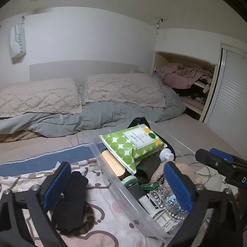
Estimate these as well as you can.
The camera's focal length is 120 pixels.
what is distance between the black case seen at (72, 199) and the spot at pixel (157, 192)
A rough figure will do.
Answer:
Approx. 26 centimeters.
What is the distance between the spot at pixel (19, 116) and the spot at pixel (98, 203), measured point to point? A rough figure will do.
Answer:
Approx. 62 centimeters.
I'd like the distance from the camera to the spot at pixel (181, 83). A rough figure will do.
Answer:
Approx. 109 centimeters.
